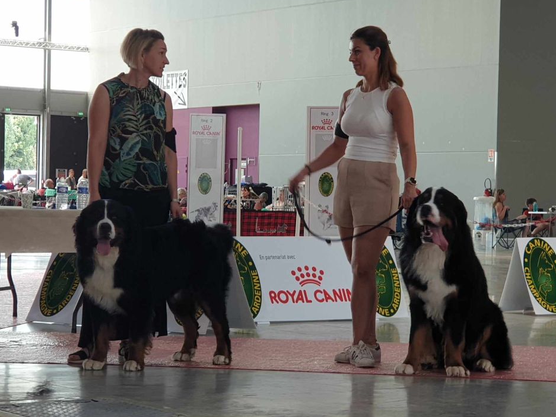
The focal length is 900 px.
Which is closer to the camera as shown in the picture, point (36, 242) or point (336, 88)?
point (36, 242)

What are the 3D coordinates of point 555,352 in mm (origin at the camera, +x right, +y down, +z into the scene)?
(1761, 911, 5712)

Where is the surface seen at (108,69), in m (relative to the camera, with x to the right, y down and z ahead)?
(-5.46, -4.50, 29.14)

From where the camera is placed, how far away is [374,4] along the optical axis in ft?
71.2

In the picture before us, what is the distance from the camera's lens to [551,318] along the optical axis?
307 inches

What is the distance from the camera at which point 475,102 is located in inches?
786

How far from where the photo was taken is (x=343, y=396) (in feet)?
13.1

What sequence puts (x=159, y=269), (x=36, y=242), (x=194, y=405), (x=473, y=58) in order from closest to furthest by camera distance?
1. (x=194, y=405)
2. (x=159, y=269)
3. (x=36, y=242)
4. (x=473, y=58)

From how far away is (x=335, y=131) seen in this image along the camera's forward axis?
16.8 ft

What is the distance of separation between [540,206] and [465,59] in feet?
12.7

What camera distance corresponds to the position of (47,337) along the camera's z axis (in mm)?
5890

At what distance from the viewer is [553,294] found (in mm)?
8089

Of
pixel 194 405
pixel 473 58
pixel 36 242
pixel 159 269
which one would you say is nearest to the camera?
pixel 194 405

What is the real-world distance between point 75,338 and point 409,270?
2435mm

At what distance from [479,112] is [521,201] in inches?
91.7

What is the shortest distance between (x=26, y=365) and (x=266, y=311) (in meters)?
2.69

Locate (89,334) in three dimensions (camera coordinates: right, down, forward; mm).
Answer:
(-996, 666, 4784)

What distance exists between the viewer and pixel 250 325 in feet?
21.1

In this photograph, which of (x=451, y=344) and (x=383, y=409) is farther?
(x=451, y=344)

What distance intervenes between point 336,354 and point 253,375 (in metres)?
0.82

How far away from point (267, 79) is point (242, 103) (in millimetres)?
1094

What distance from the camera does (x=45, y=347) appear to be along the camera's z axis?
5421 millimetres
